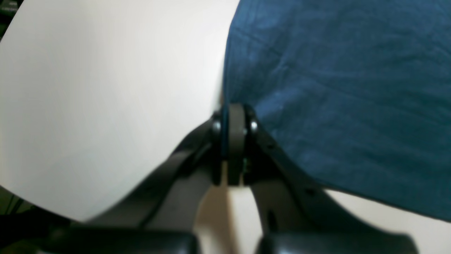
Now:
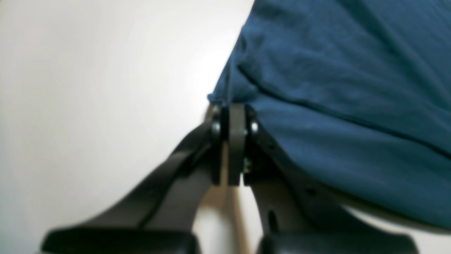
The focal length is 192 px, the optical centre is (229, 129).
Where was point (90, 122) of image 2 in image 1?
[153, 10]
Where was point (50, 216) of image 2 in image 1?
[129, 79]
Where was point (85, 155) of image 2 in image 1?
[151, 35]
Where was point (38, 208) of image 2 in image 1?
[119, 73]
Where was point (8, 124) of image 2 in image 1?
[91, 15]
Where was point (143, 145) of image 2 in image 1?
[195, 26]
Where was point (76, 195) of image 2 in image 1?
[147, 64]
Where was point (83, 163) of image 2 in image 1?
[150, 41]
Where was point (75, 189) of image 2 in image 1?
[146, 59]
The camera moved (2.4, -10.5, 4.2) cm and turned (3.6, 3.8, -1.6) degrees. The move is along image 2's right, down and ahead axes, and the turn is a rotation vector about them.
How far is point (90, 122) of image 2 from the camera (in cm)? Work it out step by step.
Same point in image 1: (153, 10)
Lens distortion: small
Without the rotation = (153, 10) rotated by (-3.6, -3.8, 1.6) degrees = (144, 21)
Shift in y = 21 - 122 = -101 px
Pixels from centre = 21 - 129 = -108 px
Depth = (focal length * move down - pixels from centre * move ahead) / shift = (192 * (-10.5) - (-108) * 4.2) / (-101) = (-2016 - (-453.6)) / (-101) = -1562.4 / (-101) = 15.5 cm
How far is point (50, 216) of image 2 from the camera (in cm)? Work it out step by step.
Same point in image 1: (129, 79)
Lens distortion: small
Without the rotation = (129, 79) rotated by (-3.6, -3.8, 1.6) degrees = (115, 87)
Shift in y = 87 - 216 = -129 px
Pixels from centre = 87 - 129 = -42 px
Depth = (focal length * move down - pixels from centre * move ahead) / shift = (192 * (-10.5) - (-42) * 4.2) / (-129) = (-2016 - (-176.4)) / (-129) = -1839.6 / (-129) = 14.3 cm
